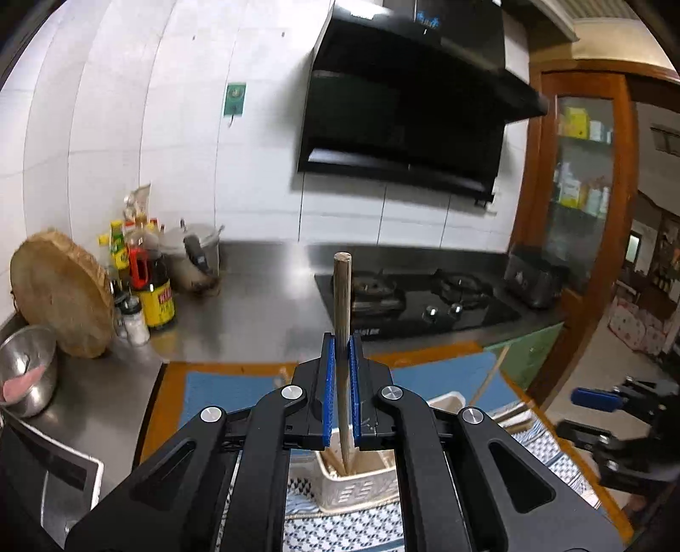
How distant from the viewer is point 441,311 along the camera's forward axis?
33.46 inches

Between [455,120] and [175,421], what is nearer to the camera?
[175,421]

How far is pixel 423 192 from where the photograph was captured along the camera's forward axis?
1.052 meters

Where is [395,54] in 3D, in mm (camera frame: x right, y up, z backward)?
(163, 679, -584)

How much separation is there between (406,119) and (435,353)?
799 mm

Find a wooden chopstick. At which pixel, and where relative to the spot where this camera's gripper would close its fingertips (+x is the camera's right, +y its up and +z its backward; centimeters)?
(342, 306), offset (0.0, 2.2, 2.6)

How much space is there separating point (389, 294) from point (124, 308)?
77.0 cm

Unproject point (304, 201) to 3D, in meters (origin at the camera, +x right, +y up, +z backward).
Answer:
(-0.142, 0.274, -0.950)

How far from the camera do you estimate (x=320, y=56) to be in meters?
0.613

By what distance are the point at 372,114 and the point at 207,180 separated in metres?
0.637

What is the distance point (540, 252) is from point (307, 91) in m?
1.194

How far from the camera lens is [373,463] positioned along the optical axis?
24.4cm

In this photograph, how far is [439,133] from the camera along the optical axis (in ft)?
2.855

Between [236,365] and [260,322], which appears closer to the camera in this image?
[236,365]

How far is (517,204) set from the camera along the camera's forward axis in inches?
47.87

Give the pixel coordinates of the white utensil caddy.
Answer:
(361, 488)

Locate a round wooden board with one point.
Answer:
(60,293)

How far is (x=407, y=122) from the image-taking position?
82.9 centimetres

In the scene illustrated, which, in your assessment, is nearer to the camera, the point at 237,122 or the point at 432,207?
the point at 237,122

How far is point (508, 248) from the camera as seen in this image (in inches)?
51.79
